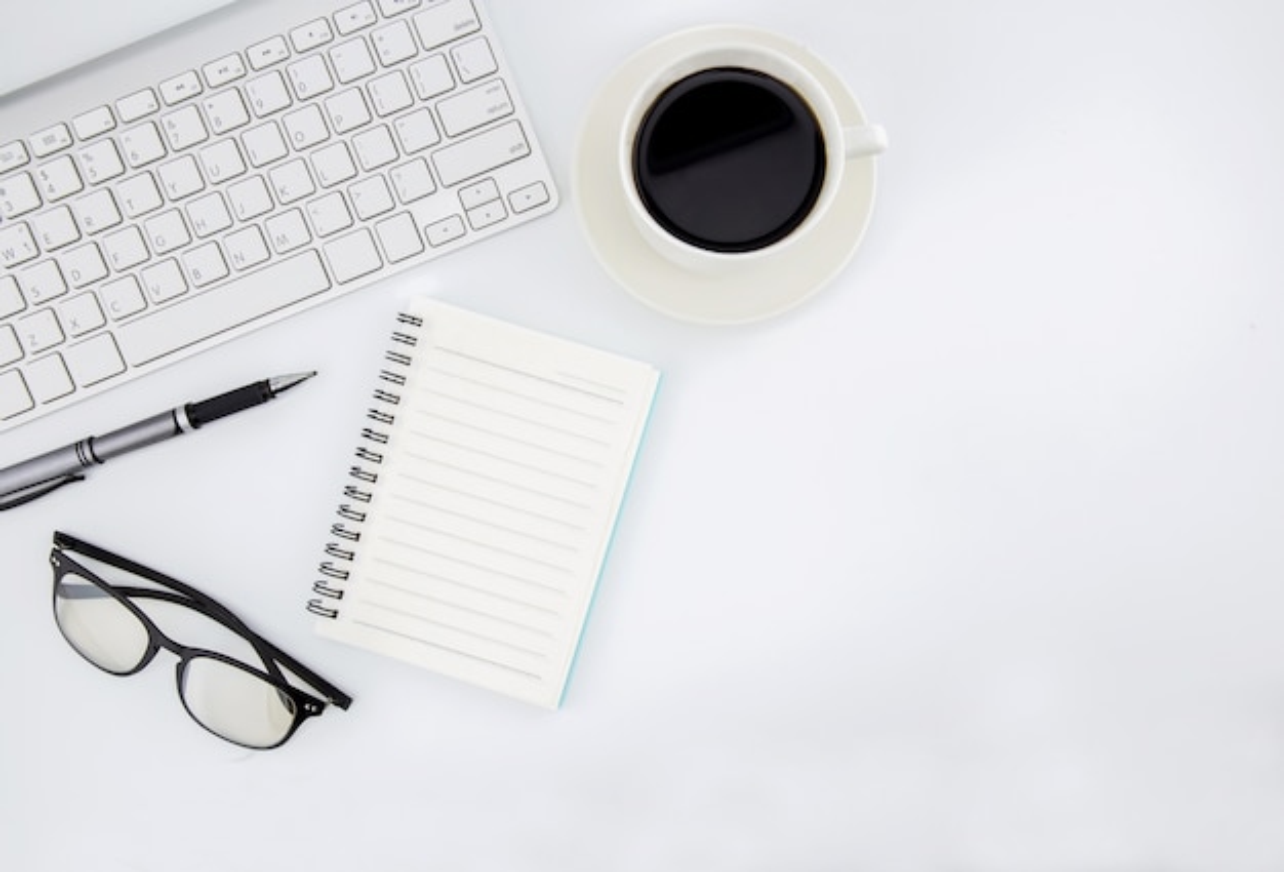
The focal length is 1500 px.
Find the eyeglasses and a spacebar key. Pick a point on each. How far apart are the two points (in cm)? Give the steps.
Eyeglasses: at (199, 669), depth ≈ 64.9 cm
Spacebar key: at (222, 308), depth ≈ 63.2 cm
Gap in the image plane ≈ 15.5 cm
Depth gap = 64.9 − 63.2 = 1.7 cm
Total distance = √(gap in the image plane² + depth gap²) = √(15.5² + 1.7²) = 15.6 cm
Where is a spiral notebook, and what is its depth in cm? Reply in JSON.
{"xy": [480, 501], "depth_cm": 63.8}
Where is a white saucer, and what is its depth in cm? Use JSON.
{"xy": [663, 271], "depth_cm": 61.9}
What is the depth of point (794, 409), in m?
0.64
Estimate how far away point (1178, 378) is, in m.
0.65
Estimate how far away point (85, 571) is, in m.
0.64
